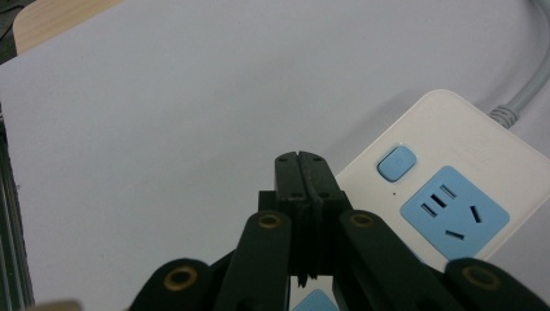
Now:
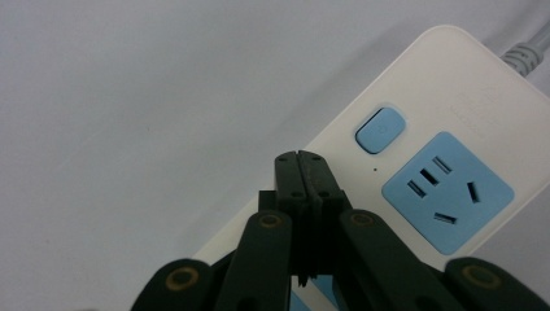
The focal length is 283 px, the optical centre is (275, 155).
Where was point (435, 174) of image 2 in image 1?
[443, 198]
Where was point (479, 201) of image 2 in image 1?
[481, 221]
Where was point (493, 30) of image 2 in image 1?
[481, 97]
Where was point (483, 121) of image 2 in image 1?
[477, 158]
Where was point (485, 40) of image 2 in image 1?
[475, 103]
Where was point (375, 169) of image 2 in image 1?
[394, 193]
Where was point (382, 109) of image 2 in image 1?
[397, 147]
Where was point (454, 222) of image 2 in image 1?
[462, 238]
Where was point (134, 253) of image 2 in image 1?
hidden
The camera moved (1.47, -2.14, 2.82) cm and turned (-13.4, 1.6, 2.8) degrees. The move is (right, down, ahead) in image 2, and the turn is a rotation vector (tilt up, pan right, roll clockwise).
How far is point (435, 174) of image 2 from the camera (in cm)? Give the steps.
Same point in image 1: (443, 198)
Lens distortion: small
Without the rotation = (443, 198) rotated by (13.4, -1.6, -2.8) degrees = (432, 123)
Shift in y = 123 − 174 = -51 px
Pixels from centre = 123 − 155 = -32 px
Depth = (focal length × move down − pixels from centre × move ahead) / shift = (283 × (-2.14) − (-32) × 2.82) / (-51) = (-605.62 − (-90.24)) / (-51) = -515.38 / (-51) = 10.1 cm
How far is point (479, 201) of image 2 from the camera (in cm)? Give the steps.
Same point in image 1: (481, 221)
Lens distortion: small
Without the rotation = (481, 221) rotated by (13.4, -1.6, -2.8) degrees = (466, 144)
Shift in y = 144 − 201 = -57 px
Pixels from centre = 144 − 155 = -11 px
Depth = (focal length × move down − pixels from centre × move ahead) / shift = (283 × (-2.14) − (-11) × 2.82) / (-57) = (-605.62 − (-31.02)) / (-57) = -574.6 / (-57) = 10.1 cm
